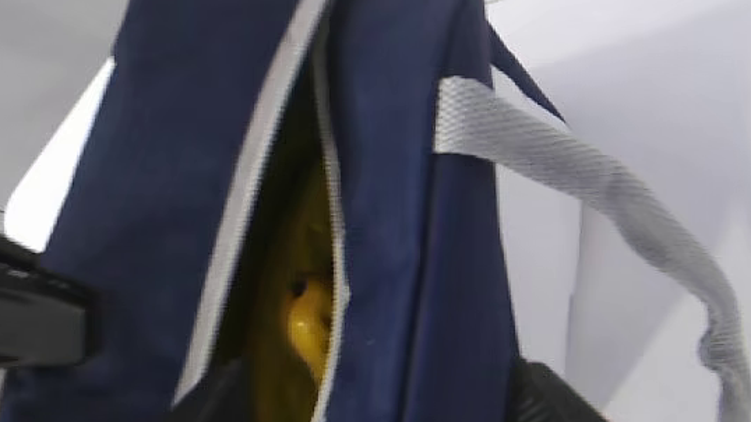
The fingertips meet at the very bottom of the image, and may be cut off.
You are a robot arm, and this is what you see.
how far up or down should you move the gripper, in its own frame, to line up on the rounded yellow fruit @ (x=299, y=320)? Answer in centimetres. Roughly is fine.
The gripper should go 5 centimetres down.
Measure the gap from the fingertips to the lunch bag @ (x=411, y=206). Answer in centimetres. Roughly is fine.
6 centimetres, roughly.
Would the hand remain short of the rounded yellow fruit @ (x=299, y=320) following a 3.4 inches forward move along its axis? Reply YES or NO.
YES.
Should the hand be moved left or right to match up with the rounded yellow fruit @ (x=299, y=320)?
That's left.
